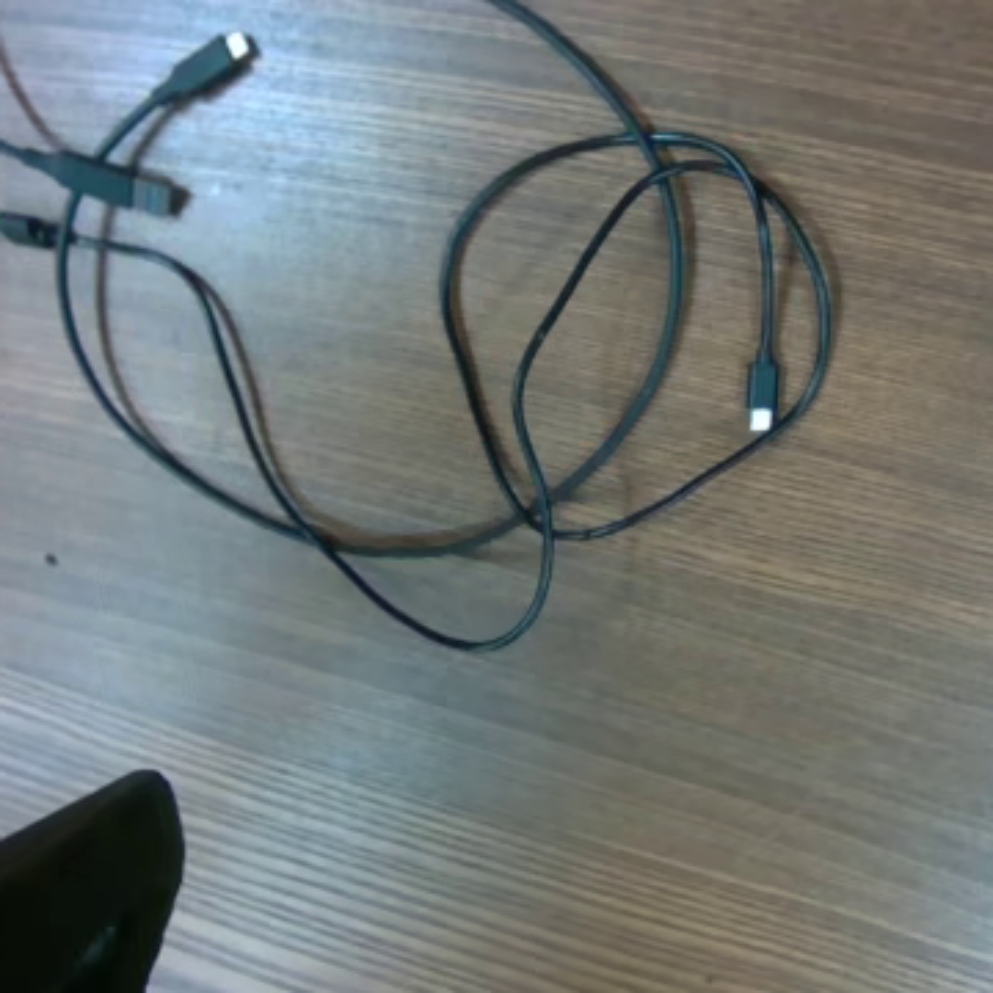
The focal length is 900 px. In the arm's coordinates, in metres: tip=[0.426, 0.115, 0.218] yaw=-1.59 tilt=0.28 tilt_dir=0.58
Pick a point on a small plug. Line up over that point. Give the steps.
Small plug: at (762, 376)
Where the gripper would land: (721, 469)
Gap right in the picture ~ 0.012 m
Gap up in the picture ~ 0.032 m
Picture right, in the arm's axes = (cos(yaw), sin(yaw)) = (cos(-1.59), sin(-1.59)) = (-0.019, -1.000)
Picture up, in the arm's axes = (-sin(yaw), cos(yaw)) = (1.000, -0.019)
Move = gap right * picture right + gap up * picture up = 0.012 * (-0.019, -1.000) + 0.032 * (1.000, -0.019) = (0.032, -0.013) m
Goal = tip + move = (0.426, 0.115) + (0.032, -0.013) = (0.458, 0.102) m
Distance to move = sqrt(0.032**2 + (-0.013)**2) = 0.035 m
Lined up before moving (within 0.02 m)? 0.035 >= 0.02, so no
